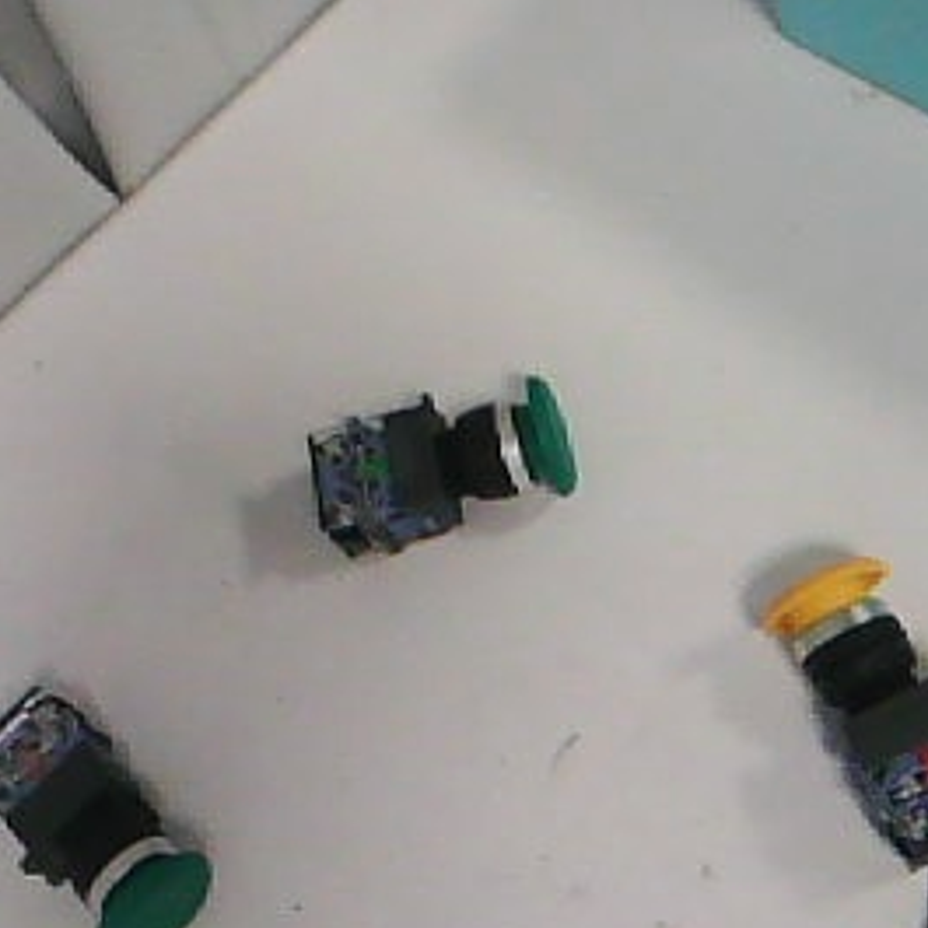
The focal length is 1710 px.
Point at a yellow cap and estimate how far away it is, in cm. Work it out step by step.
Pixel: (838, 586)
Edges: (763, 626), (881, 563)
Apparent size = sqrt((881 - 763)**2 + (626 - 563)**2) = 134 px
True size ~ 3.6 cm
Depth = focal length * true size / apparent size = 1710 * 3.6 / 134 = 45.9 cm
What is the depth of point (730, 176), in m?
0.563
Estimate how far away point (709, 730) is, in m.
0.493
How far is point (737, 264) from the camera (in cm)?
55.0
